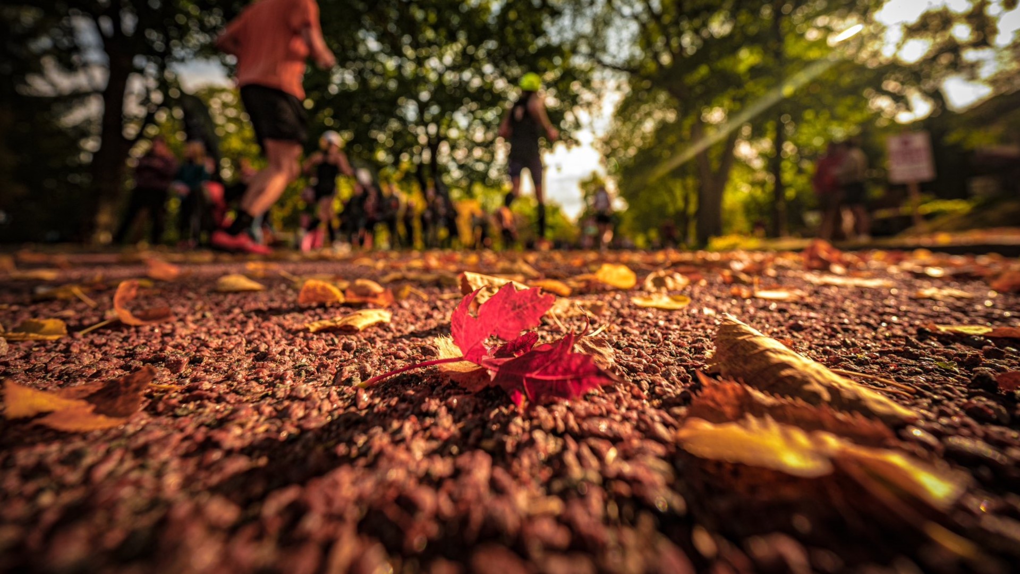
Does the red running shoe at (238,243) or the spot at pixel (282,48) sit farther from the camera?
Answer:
the red running shoe at (238,243)
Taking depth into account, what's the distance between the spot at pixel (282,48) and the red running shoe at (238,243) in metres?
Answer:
~0.85 m
